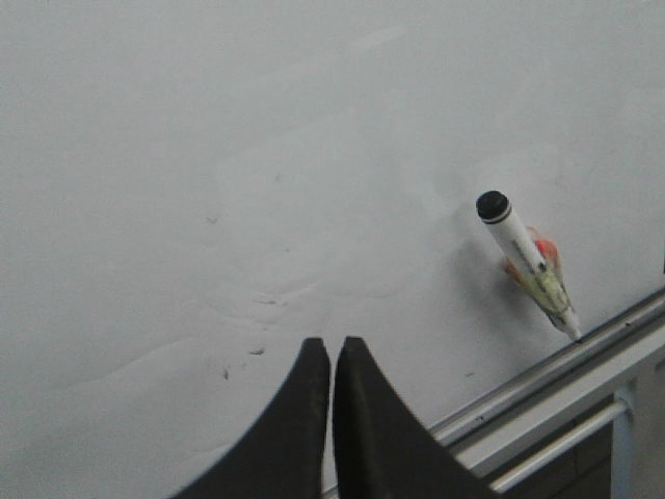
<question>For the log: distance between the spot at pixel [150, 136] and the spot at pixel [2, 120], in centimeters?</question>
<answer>Just about 4.6cm.</answer>
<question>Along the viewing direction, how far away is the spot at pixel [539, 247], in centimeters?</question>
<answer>That's 27.4cm.</answer>
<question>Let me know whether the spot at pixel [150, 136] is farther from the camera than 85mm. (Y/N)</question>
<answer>Y</answer>
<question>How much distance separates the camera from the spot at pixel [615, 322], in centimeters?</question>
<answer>About 35.5cm from the camera.</answer>
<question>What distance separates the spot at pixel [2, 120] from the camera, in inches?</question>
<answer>Maybe 6.7in.</answer>
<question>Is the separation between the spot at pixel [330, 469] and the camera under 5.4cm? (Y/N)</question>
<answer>N</answer>
